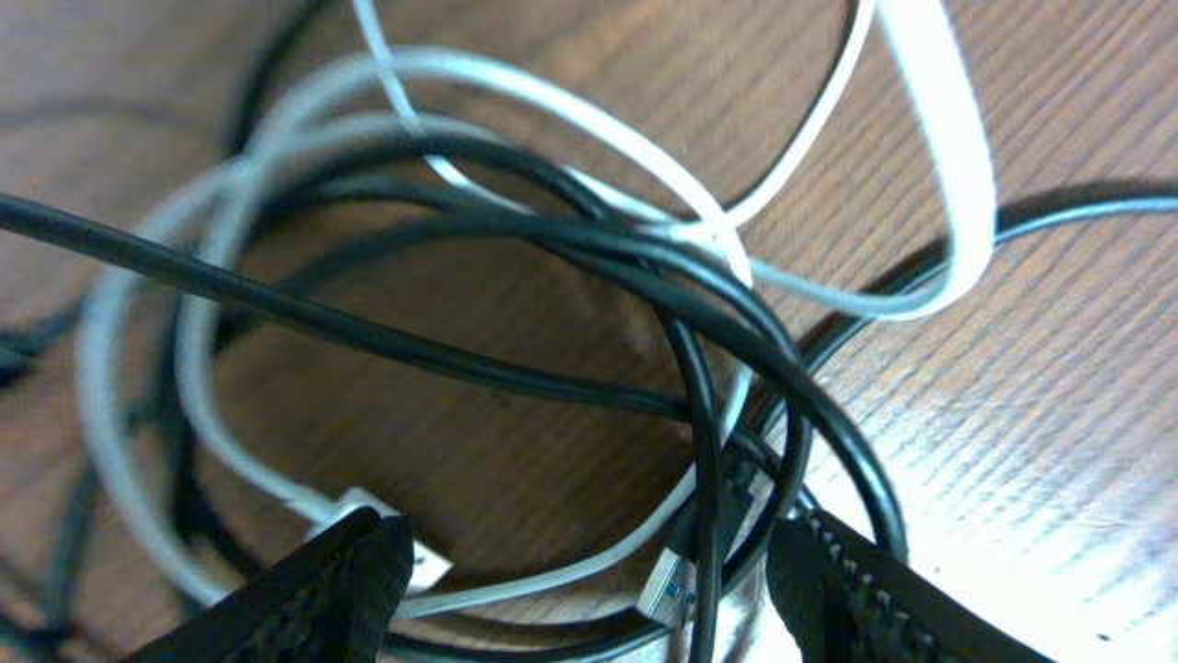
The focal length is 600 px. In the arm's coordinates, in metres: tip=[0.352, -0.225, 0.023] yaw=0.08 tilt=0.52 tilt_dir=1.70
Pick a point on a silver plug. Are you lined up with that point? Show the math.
Silver plug: at (667, 588)
Spot straight below the gripper: (592, 501)
Gap right in the picture ≈ 0.015 m
Gap up in the picture ≈ -0.015 m
Picture right, in the arm's axes = (cos(yaw), sin(yaw)) = (cos(0.08), sin(0.08)) = (0.997, 0.080)
Picture up, in the arm's axes = (-sin(yaw), cos(yaw)) = (-0.080, 0.997)
Move = gap right * picture right + gap up * picture up = 0.015 * (0.997, 0.080) + (-0.015) * (-0.080, 0.997) = (0.016, -0.014) m
New position = tip + move = (0.352, -0.225) + (0.016, -0.014) = (0.368, -0.239) m
Distance to move = sqrt(0.016^2 + (-0.014)^2) = 0.021 m
Lined up (within 0.02 m)? 0.021 >= 0.02, so no
